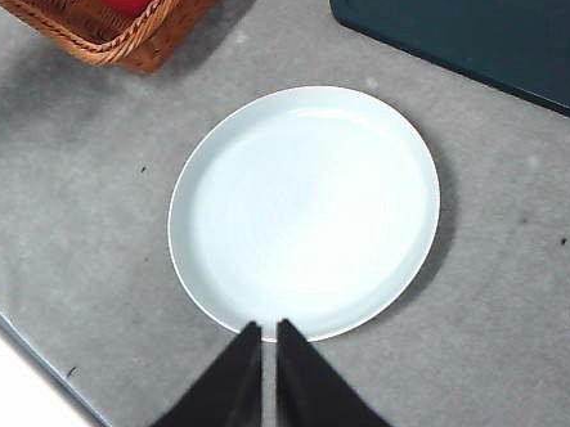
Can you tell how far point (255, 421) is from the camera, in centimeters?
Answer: ~10.5 cm
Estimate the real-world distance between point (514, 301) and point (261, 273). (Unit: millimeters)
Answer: ~156 mm
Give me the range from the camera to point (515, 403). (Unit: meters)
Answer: ~0.324 m
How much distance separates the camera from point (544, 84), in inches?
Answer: ~15.2 in
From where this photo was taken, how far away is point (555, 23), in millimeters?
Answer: ~402 mm
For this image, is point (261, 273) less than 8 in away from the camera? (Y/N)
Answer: N
